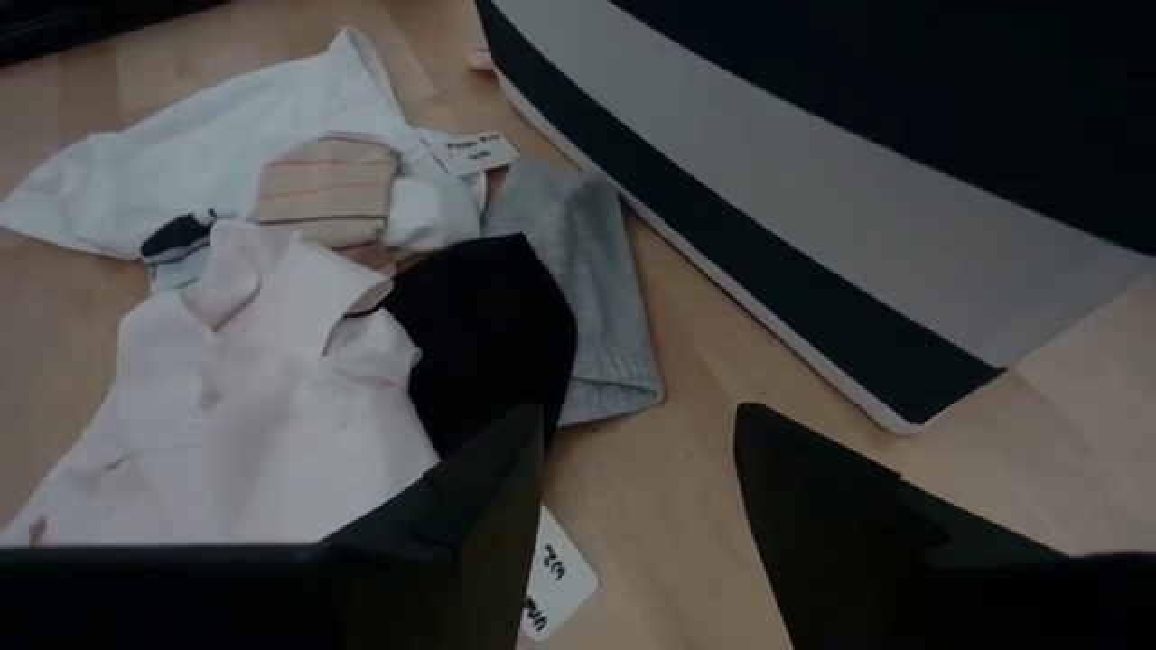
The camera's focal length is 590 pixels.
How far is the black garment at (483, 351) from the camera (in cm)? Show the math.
Real size ≈ 7.6 cm
Edges: (413, 374), (573, 323)
Size in pixels = √((573 − 413)² + (374 − 323)²) = 168 px
Distance from the camera = focal length × real size / size in pixels = 590 × 7.6 / 168 = 26.7 cm
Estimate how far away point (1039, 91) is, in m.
0.119
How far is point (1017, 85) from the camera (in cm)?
12.2
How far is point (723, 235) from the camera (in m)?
0.271
